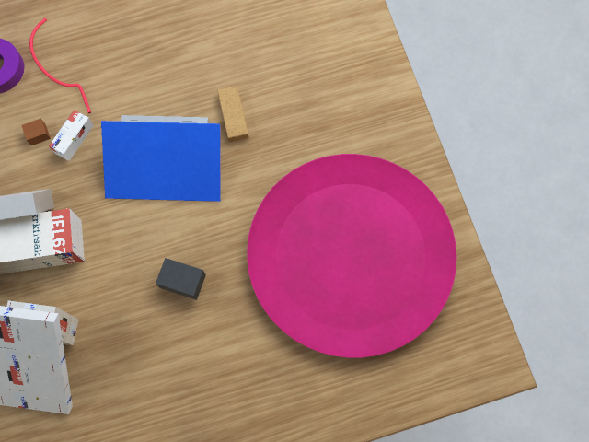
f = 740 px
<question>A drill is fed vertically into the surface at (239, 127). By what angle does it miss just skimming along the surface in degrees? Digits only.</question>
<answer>90</answer>
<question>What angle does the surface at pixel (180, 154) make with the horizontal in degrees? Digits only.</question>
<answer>33</answer>
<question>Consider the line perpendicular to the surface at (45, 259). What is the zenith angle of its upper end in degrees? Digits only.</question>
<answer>88</answer>
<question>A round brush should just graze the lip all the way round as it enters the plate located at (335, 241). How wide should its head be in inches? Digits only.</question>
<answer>10</answer>
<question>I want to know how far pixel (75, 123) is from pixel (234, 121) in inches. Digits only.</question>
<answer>8</answer>
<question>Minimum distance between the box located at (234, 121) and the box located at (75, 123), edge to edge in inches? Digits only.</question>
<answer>6</answer>
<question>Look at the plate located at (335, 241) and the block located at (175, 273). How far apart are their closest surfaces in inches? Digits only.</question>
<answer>2</answer>
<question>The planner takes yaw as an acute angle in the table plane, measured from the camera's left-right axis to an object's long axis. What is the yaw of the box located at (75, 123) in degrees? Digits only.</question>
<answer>61</answer>
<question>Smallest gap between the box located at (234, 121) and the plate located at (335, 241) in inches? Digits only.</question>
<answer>3</answer>
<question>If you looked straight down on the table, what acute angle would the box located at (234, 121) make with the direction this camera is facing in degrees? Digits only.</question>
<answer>13</answer>
